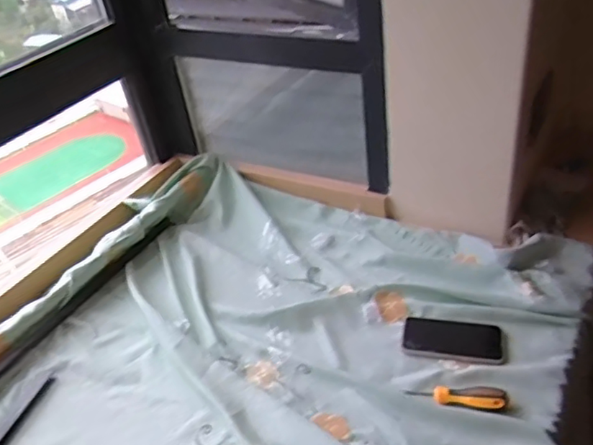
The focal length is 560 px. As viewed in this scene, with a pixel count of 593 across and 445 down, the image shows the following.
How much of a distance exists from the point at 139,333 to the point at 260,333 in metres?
0.235

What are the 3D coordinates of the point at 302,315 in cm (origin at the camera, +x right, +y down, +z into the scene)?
(1.1, 16.6, 99.9)

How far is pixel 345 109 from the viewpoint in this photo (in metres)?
1.764

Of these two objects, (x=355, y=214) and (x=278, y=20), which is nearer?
(x=355, y=214)

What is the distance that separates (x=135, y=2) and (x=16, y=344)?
71.2 cm

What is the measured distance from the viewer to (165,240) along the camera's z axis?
1.234 m

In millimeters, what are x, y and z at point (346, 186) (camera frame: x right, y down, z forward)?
(109, -77, 1217)

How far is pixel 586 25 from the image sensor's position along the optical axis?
1110 mm

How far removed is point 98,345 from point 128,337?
0.053 metres

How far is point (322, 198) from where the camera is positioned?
1246 millimetres

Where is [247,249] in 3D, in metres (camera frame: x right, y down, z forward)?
(-0.099, 0.056, 1.158)

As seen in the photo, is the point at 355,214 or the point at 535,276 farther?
the point at 355,214

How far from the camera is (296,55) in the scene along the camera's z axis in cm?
111.3

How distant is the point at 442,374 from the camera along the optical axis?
2.909 ft

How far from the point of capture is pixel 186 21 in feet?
6.699

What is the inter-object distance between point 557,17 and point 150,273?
1021mm

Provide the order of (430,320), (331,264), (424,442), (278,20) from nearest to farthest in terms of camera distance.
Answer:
(424,442), (430,320), (331,264), (278,20)

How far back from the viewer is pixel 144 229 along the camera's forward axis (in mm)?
1183

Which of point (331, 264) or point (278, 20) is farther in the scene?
point (278, 20)

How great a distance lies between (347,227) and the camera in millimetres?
1175

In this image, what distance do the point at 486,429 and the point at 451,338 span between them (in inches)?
7.37

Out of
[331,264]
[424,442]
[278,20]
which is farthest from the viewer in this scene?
[278,20]

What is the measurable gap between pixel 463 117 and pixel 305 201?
1.306ft
